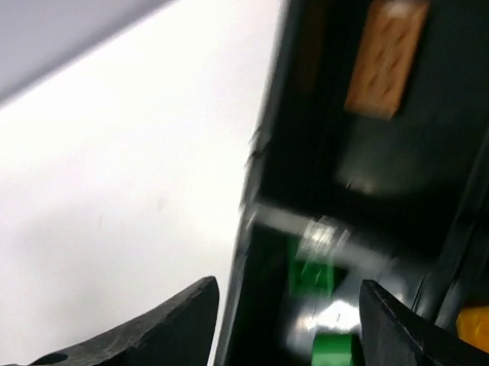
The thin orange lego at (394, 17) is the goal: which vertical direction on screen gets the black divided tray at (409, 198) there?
up
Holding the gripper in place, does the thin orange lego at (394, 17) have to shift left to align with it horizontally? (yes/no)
Yes.
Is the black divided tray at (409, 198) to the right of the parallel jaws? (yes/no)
Yes.
